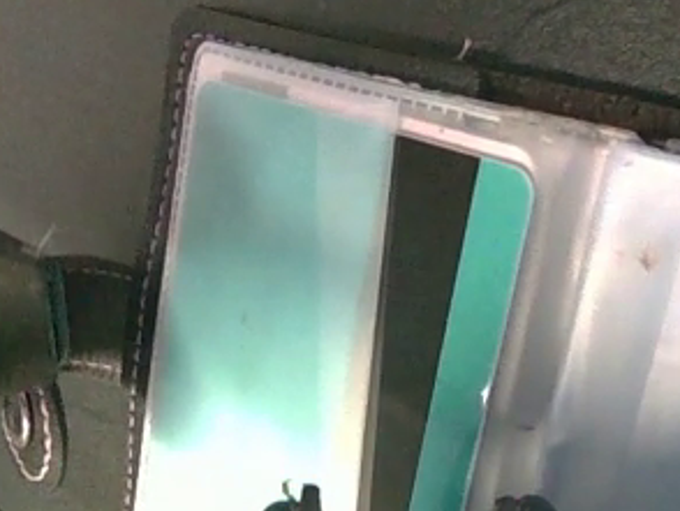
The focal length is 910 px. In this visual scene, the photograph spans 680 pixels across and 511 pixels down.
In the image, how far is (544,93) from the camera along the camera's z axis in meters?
0.095

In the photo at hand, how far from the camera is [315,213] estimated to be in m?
0.111

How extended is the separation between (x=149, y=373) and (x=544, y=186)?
7.5 centimetres

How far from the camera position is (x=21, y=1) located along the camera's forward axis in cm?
17.2

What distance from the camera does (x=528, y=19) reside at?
0.096m

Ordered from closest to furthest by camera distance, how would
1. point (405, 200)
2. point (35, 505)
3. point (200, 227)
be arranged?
point (405, 200), point (200, 227), point (35, 505)

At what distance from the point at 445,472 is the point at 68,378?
9.5cm

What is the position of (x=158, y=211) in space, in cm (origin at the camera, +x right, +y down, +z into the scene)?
(-2.8, -0.7, 14.2)

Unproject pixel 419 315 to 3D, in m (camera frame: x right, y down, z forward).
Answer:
(0.009, 0.007, 0.100)

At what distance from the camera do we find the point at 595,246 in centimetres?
8.5

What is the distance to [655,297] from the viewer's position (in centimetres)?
8.0

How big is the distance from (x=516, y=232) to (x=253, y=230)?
41mm

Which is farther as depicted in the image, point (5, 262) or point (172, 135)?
point (172, 135)

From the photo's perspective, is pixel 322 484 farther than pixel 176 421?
No

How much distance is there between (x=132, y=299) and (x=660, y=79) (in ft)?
0.294

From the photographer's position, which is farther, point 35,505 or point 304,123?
point 35,505

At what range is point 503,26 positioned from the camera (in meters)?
0.099

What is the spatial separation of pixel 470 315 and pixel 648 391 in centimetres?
2.1

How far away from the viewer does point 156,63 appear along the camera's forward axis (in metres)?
0.144

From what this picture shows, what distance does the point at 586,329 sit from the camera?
8.6cm

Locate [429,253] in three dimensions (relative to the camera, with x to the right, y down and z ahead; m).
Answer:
(0.010, 0.000, 0.099)

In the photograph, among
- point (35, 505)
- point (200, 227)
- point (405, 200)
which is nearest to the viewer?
point (405, 200)
